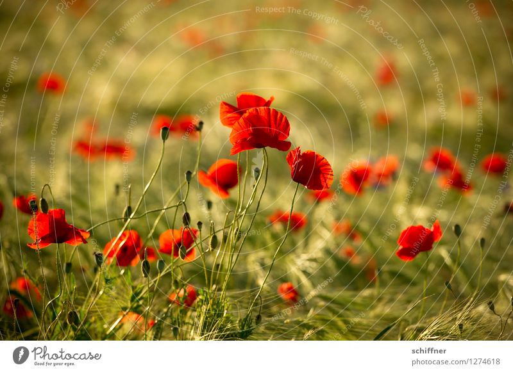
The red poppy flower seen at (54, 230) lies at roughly 0.82 meters from the camera.
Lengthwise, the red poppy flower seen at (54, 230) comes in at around 0.07 meters.
